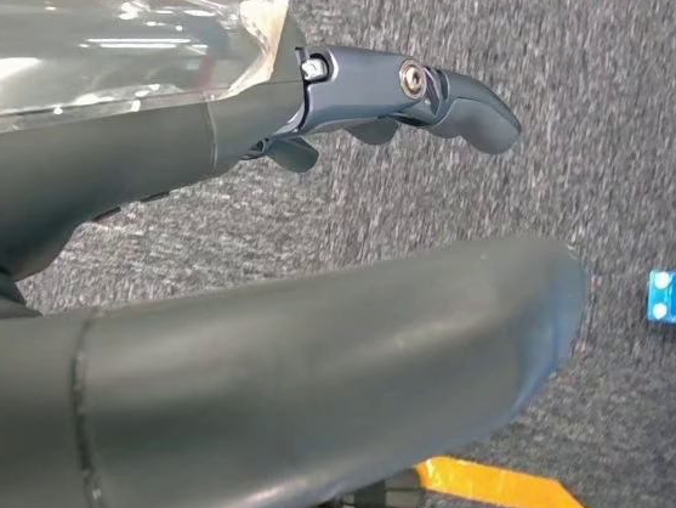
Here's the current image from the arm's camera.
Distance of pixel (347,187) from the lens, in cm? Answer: 61.9 cm
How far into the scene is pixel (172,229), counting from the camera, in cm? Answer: 64.6 cm
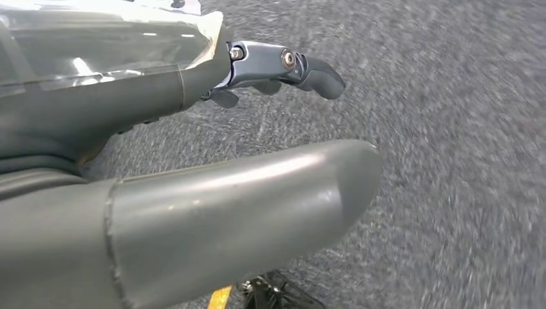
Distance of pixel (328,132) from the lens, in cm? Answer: 55.9 cm
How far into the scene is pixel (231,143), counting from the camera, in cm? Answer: 63.0 cm
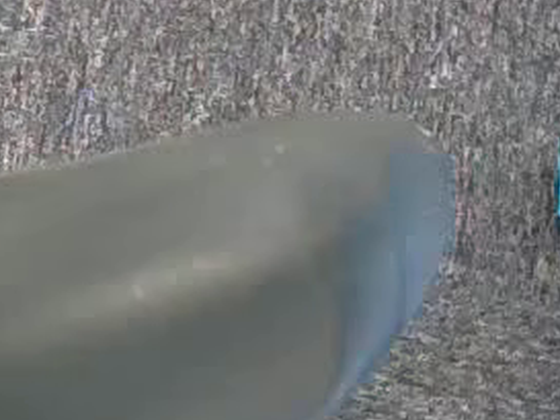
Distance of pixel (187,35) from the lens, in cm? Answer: 59.7 cm
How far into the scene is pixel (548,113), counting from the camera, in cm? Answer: 61.7 cm
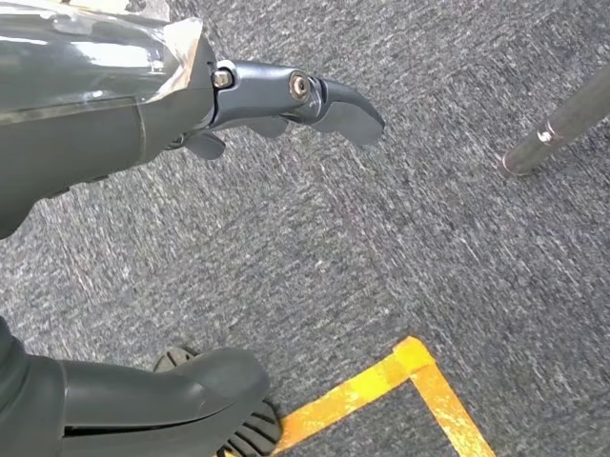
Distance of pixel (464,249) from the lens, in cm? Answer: 55.6 cm
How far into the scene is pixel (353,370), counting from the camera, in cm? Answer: 55.1 cm
